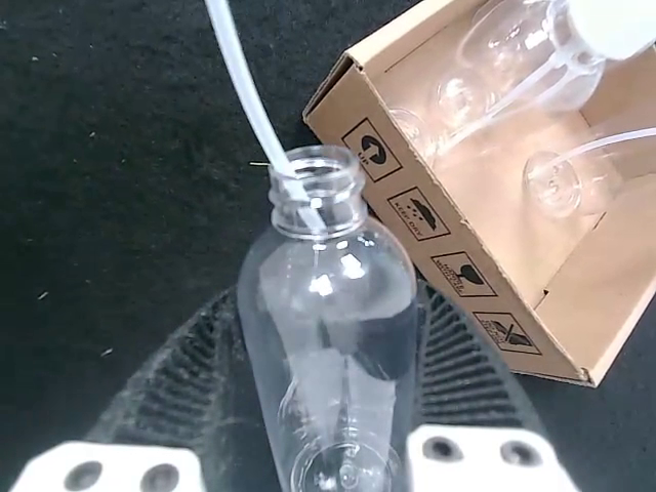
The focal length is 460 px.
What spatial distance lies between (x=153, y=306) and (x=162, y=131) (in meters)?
0.070

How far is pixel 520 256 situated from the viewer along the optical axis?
24.6 cm

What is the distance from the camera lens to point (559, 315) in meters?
0.222

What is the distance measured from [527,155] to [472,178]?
4.4cm

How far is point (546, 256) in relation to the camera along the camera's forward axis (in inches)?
9.99

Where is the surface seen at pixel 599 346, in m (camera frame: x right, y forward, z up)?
(0.112, 0.189, -0.043)

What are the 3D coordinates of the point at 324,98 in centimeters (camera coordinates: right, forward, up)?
(0.1, 19.0, 5.8)

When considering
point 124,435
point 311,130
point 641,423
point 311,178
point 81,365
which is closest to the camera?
point 124,435

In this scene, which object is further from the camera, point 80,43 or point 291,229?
point 80,43

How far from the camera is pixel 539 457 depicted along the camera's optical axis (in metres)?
0.076

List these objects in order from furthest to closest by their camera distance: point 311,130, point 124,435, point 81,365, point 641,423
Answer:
point 641,423
point 311,130
point 81,365
point 124,435

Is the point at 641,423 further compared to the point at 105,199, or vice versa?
the point at 641,423

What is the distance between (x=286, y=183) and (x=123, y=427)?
5.8cm

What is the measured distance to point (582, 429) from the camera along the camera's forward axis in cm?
24.4

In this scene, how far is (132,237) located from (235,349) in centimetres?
8.8

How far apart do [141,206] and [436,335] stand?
5.00 inches

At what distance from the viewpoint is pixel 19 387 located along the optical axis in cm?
15.8

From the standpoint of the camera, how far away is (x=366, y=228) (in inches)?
4.47

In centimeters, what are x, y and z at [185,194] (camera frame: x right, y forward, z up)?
(-5.6, 18.8, 1.9)

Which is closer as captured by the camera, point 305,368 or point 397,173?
point 305,368

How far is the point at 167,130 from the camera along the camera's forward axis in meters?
0.190

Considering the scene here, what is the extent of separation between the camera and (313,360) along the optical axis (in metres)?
0.111
